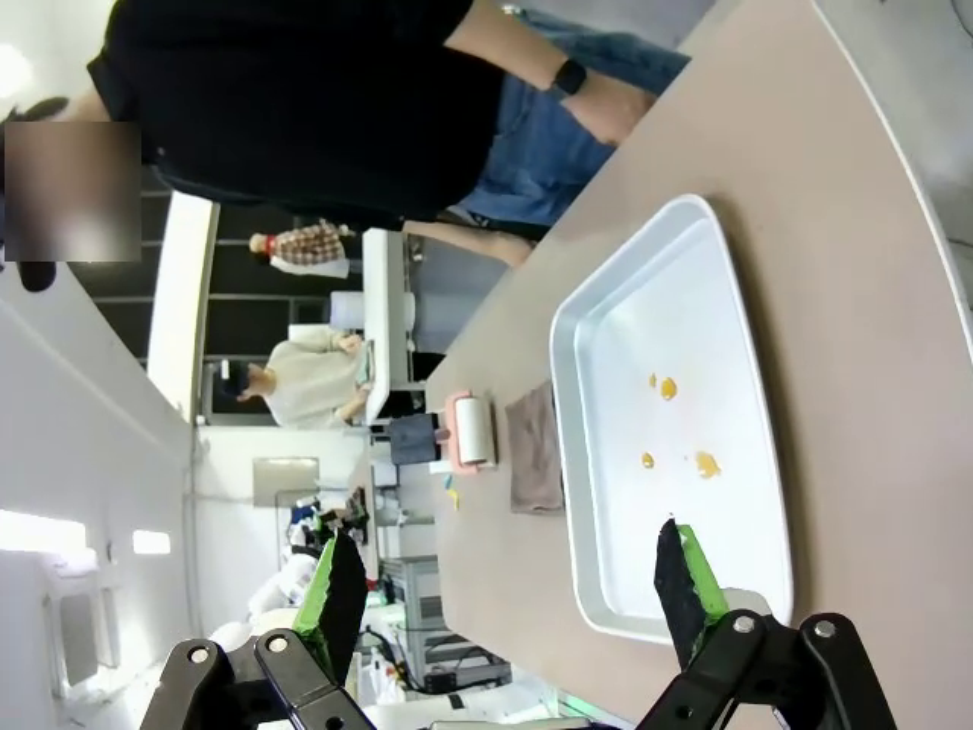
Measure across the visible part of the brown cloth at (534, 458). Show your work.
True span: about 16.0 cm
Edge pixels: (531, 392), (538, 513)
Apparent span = sqrt((538 - 531)^2 + (513 - 392)^2) = 121 px
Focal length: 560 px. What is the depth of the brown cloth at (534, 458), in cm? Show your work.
Depth = focal length * true span / apparent span = 560 * 16.0 / 121 = 74.0 cm
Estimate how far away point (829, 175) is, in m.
0.297
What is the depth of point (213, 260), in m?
5.613
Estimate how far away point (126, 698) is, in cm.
266.4
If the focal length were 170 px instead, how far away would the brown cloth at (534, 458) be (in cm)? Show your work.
Depth = focal length * true span / apparent span = 170 * 16.0 / 121 = 22.5 cm
